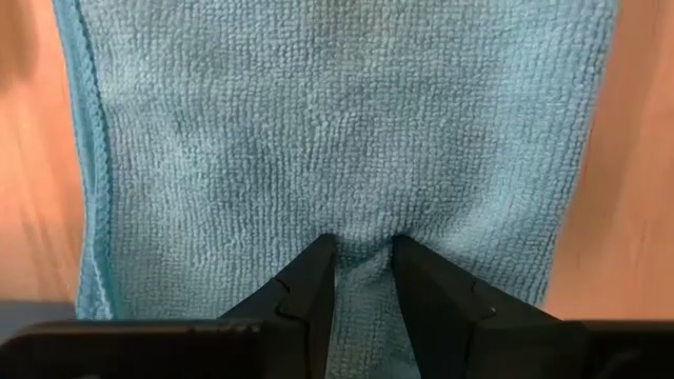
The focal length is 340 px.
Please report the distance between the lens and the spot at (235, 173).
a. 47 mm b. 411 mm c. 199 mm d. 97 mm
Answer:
d
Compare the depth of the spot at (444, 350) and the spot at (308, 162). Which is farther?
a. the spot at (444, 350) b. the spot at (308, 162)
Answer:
b
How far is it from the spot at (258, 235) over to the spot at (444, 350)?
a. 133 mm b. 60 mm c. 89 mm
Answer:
b
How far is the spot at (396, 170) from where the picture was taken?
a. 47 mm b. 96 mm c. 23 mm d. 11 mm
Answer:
b
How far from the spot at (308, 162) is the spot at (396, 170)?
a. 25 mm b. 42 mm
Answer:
a
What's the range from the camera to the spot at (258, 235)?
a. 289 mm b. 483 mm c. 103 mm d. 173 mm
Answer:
c
